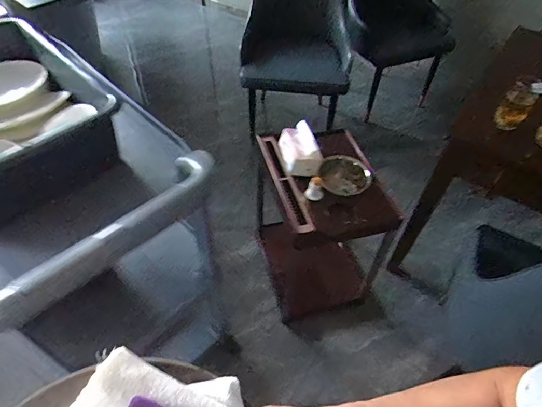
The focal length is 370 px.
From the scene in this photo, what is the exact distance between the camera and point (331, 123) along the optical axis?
2.32m

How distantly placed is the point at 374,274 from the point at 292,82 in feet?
3.35

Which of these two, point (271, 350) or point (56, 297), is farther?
point (271, 350)

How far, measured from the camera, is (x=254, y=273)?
63.22 inches

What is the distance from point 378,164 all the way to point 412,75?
2.307 ft

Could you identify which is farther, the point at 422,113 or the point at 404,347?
the point at 422,113

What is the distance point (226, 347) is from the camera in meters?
1.42

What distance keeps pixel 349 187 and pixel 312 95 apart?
0.86 meters

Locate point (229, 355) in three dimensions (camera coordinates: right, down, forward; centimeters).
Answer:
(-15.7, 57.4, 141.4)

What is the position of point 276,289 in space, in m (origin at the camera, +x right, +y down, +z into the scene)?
(0.025, 0.376, 1.637)

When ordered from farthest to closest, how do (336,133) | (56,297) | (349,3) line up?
(349,3) → (336,133) → (56,297)

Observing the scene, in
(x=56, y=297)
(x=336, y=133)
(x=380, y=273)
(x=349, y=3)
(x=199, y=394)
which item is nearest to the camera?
(x=199, y=394)

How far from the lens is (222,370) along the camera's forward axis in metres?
1.38

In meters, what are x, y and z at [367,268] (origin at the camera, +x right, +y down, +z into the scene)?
(0.424, 0.282, 1.631)

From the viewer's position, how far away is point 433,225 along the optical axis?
1514 mm

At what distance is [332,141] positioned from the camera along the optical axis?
4.449 feet

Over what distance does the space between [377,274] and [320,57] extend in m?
1.02

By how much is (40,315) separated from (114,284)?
19.5 cm

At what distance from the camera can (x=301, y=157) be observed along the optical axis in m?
1.19

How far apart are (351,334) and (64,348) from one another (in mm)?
1008

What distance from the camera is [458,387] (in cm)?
38.7

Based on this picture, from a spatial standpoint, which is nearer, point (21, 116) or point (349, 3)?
point (21, 116)

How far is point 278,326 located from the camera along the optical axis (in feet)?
5.07
